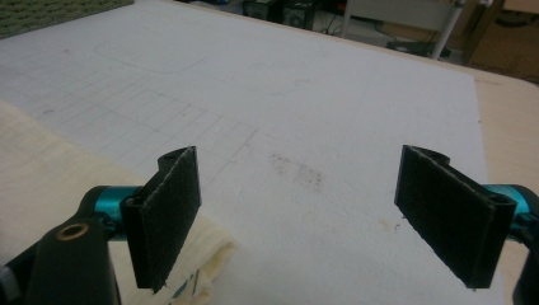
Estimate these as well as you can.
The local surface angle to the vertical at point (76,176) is 76 degrees.
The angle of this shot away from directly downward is 47 degrees.
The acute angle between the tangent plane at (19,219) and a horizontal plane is 0 degrees.
